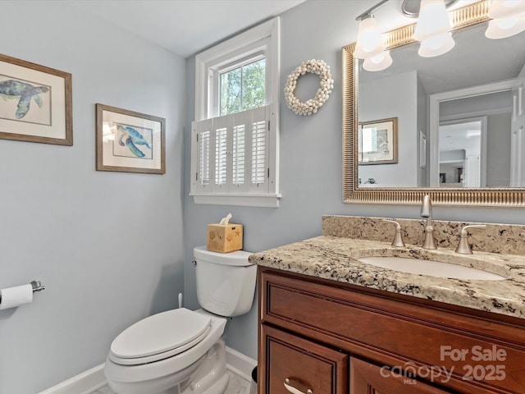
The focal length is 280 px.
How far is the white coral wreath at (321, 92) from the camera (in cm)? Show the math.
Opposite edges: (308, 60), (308, 115)
Physical span ≈ 28.9 cm
Span in the image = 115 - 60 = 55 px
Depth = focal length * physical span / span in the image = 280 * 28.9 / 55 = 147.1 cm
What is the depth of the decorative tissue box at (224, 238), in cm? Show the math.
Opposite edges: (206, 238), (243, 238)
Physical span ≈ 22.5 cm
Span in the image = 243 - 206 = 37 px
Depth = focal length * physical span / span in the image = 280 * 22.5 / 37 = 170.3 cm
